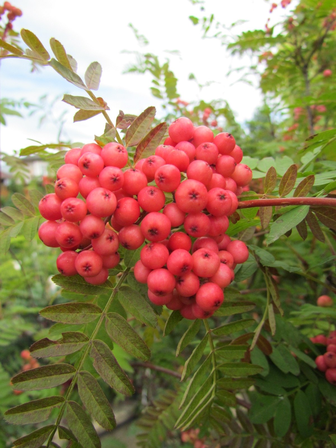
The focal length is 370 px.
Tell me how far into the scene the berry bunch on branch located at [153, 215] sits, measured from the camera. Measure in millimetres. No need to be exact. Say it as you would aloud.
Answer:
One hundred eleven millimetres
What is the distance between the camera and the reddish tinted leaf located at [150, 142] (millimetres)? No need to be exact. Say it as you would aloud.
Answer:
One hundred thirty millimetres
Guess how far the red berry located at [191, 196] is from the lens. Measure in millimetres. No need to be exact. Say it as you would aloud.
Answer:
One hundred ten millimetres
